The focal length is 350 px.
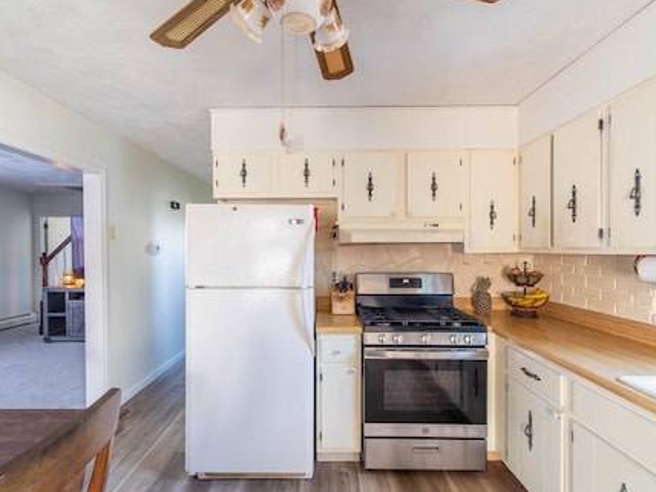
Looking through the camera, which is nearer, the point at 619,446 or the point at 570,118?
the point at 619,446

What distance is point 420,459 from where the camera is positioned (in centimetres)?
209

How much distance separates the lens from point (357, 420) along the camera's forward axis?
2.21 m

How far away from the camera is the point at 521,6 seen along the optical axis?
4.96 ft

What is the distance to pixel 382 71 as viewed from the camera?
2.08 meters

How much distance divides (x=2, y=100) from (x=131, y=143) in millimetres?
1324

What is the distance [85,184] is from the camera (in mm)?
3051

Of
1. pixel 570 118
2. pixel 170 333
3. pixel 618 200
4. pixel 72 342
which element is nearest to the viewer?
pixel 618 200

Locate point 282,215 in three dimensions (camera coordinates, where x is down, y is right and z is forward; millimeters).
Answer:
(-175, -258, 2087)

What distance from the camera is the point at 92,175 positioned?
3033 millimetres

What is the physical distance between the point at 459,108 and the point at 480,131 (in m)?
0.23

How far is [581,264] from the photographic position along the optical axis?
223cm

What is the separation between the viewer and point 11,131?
2.23 meters

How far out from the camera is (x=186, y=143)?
11.5 ft

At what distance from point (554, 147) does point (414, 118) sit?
952 millimetres

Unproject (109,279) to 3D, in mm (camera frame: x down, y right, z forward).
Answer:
(303, -1883, 3110)

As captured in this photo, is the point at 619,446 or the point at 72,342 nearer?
the point at 619,446

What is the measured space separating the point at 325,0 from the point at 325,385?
6.52ft

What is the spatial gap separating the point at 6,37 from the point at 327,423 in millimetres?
2703

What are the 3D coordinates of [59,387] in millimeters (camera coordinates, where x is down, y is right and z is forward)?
(1483, -2790, 3720)

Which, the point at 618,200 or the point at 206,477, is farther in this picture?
the point at 206,477

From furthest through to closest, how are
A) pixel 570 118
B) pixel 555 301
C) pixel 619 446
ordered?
pixel 555 301 > pixel 570 118 > pixel 619 446

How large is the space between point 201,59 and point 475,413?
2585 millimetres
